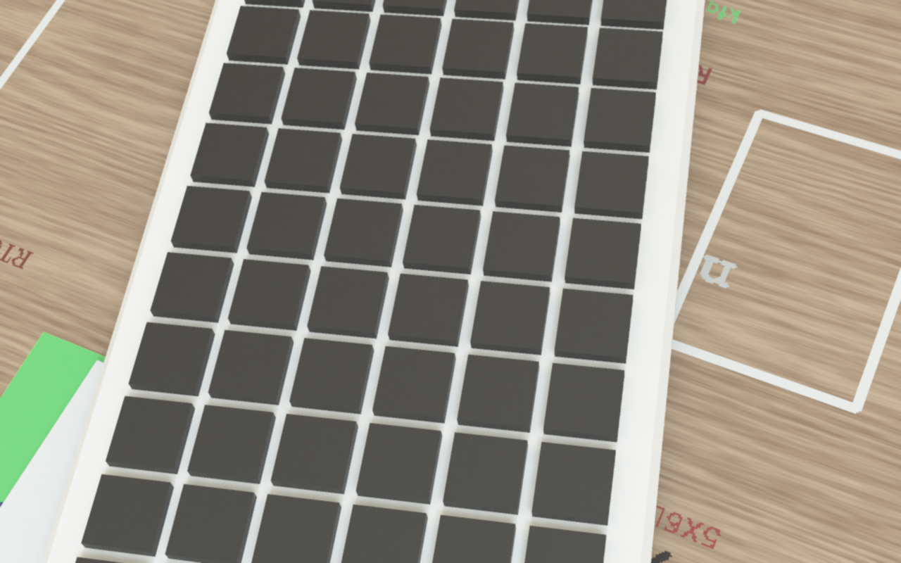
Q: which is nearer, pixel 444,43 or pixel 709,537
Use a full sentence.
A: Of pixel 444,43 and pixel 709,537, nearest the camera position is pixel 709,537.
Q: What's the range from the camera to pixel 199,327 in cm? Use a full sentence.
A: In this image, the depth of pixel 199,327 is roughly 32.6 cm.
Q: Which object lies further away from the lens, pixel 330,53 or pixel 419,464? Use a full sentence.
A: Of pixel 330,53 and pixel 419,464, the camera is farther from pixel 330,53.
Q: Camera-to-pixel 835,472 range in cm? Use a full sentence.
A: Measured from the camera, pixel 835,472 is 31.4 cm away.
